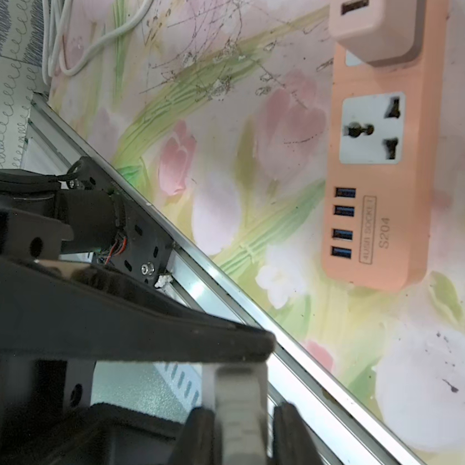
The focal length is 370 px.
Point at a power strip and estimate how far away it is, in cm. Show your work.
Pixel: (386, 100)
Opposite edges: (330, 114), (438, 123)
Size in the image = √((438 − 330)² + (123 − 114)²) = 108 px
Physical size ≈ 5.6 cm
Depth = focal length × physical size / size in the image = 370 × 5.6 / 108 = 19.2 cm
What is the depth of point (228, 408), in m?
0.092
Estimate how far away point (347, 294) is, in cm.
24.1
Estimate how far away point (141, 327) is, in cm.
9.8
